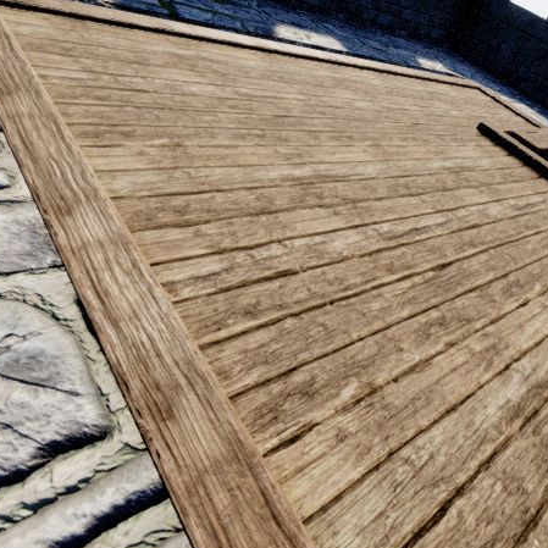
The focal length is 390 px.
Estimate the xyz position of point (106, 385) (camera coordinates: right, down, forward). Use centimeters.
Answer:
(-43, 29, 104)

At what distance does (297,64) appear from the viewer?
12.2ft

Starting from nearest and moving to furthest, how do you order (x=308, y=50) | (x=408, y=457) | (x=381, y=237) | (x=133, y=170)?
(x=408, y=457) < (x=133, y=170) < (x=381, y=237) < (x=308, y=50)

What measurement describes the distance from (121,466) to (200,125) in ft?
6.12

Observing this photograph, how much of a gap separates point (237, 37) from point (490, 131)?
2.61 m

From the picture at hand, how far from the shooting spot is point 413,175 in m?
2.65

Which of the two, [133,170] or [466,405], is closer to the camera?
[466,405]

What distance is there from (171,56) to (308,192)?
1.57m

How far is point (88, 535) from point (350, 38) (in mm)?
5955

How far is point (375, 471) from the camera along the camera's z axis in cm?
104

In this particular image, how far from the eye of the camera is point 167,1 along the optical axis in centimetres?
381

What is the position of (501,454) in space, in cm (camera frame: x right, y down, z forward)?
(75, 60, 118)

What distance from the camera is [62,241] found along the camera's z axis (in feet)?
4.34

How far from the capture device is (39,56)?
2.29 metres

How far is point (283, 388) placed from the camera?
45.8 inches

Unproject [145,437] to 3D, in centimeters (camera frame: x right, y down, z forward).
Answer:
(-30, 39, 94)

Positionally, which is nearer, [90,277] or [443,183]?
[90,277]

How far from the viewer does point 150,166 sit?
72.8 inches

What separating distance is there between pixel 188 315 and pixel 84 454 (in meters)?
0.49

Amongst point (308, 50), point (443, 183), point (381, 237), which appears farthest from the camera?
point (308, 50)

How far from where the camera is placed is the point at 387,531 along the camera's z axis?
93 cm

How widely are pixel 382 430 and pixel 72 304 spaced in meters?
0.99

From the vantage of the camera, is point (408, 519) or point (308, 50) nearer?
point (408, 519)
